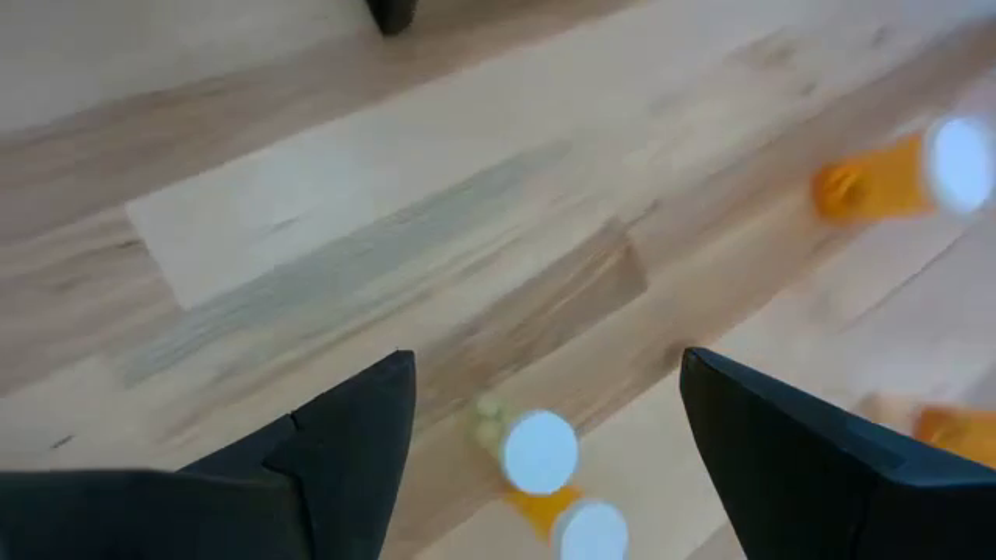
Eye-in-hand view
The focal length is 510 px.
Teleop check: in the wrist view, should I jog up or down to line up with the white cap near [540, 445], and how far? Give it in cm. Roughly is fine. Use signs: + is up. -> -5
Is the white cap near [540, 445] beyond where the jaws end up after a 6 cm advance along their pointing direction? -> No
